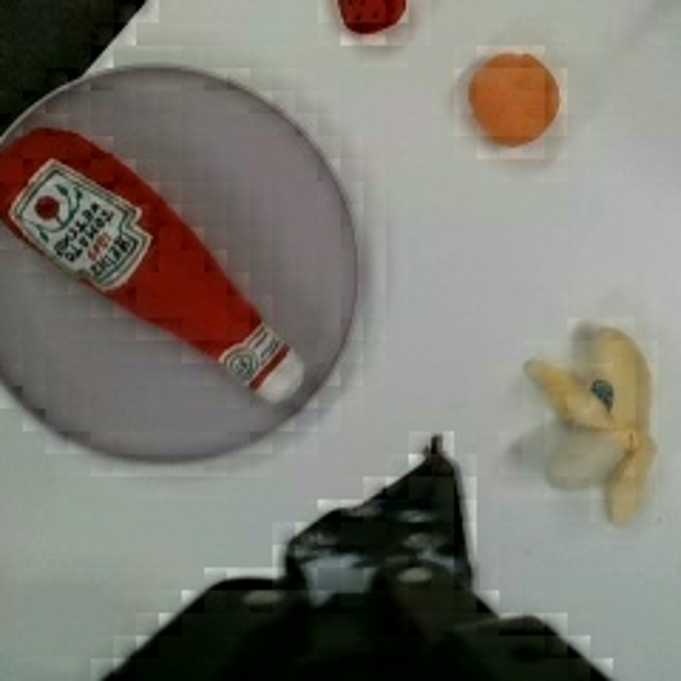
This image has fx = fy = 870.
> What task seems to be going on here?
Sorting or picking up toy food
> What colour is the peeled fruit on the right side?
It is pale yellow.
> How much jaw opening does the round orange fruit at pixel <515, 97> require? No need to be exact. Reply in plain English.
About 6 centimeters across.
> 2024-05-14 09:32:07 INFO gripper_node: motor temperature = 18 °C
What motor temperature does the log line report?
The log line reports a motor temperature of 18 °C.
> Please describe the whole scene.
A black gripper reaches in from the bottom over a white surface. A red ketchup bottle lies on a round greyish plate at the left, while a round orange item and a partly peeled banana sit to the right. Part of a red object shows at the top edge, and there is a dark area in the top left corner.
